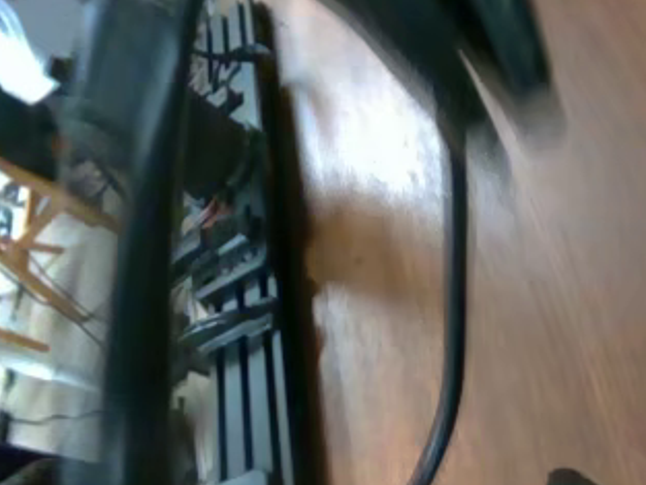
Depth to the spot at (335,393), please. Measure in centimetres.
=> about 37.4 cm
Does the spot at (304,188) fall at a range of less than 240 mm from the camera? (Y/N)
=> N
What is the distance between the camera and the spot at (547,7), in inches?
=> about 15.4 in
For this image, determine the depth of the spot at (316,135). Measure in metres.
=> about 0.483 m
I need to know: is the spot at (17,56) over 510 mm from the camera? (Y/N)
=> N
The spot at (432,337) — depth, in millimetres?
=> about 348 mm
